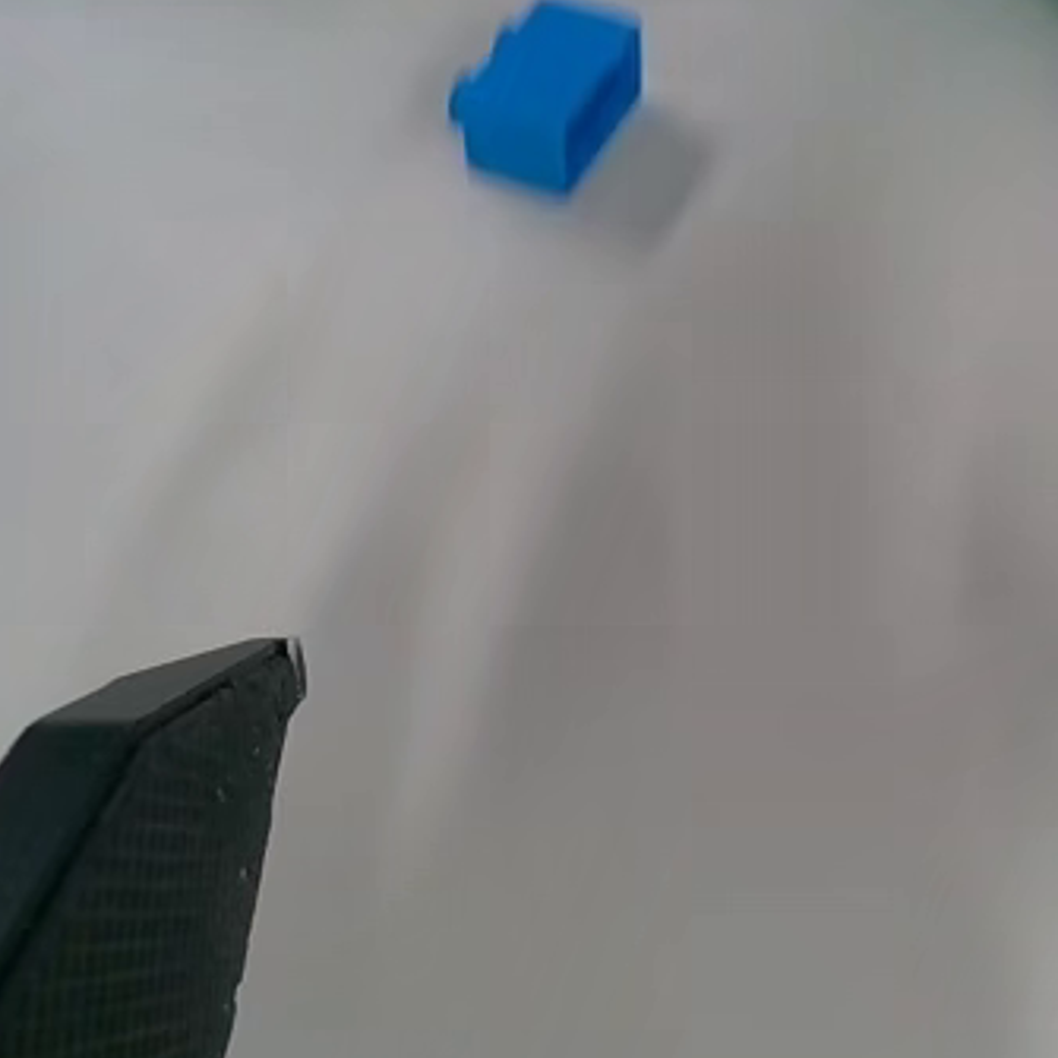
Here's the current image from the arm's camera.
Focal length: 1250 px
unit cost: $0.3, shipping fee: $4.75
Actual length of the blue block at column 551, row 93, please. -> 3.4 cm
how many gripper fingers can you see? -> just one
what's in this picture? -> a black gripper finger pokes in from the lower left over a pale grey surface, with a small blue toy-like block near the top.
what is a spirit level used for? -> it's used to check whether a surface is perfectly horizontal or vertical.
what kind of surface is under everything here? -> it's a plain, smooth, light grey surface with soft shadows on it.
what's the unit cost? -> the unit cost is $0.3.
